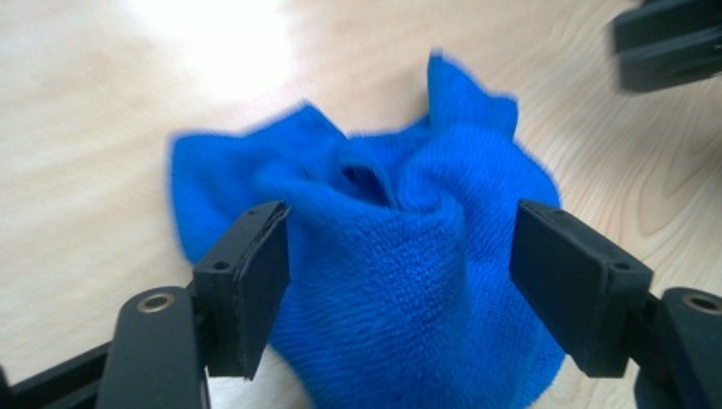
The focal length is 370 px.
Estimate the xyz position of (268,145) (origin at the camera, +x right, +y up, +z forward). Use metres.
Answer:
(-0.043, 0.027, 0.172)

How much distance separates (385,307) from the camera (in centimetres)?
10.6

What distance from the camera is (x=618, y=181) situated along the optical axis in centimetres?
21.0

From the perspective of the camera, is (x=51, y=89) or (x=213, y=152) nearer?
(x=213, y=152)

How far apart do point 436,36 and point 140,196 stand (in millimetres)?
217

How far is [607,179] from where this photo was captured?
0.688ft

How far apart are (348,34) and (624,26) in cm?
16.1

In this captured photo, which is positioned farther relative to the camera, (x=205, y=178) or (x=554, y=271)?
(x=205, y=178)

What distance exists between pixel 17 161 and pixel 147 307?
0.155 metres

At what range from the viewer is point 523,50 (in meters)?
0.270

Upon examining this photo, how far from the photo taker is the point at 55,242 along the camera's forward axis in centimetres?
14.6

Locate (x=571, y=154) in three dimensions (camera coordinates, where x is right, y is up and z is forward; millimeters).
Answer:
(123, 30, 216)

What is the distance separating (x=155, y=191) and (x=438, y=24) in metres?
0.224

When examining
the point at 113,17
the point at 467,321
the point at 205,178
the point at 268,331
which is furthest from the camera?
the point at 113,17

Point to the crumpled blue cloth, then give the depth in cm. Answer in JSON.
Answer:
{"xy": [401, 256], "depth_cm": 10.2}

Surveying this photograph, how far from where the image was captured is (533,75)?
0.833 ft

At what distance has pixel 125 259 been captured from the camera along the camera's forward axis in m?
0.146

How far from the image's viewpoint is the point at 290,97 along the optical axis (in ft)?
0.684
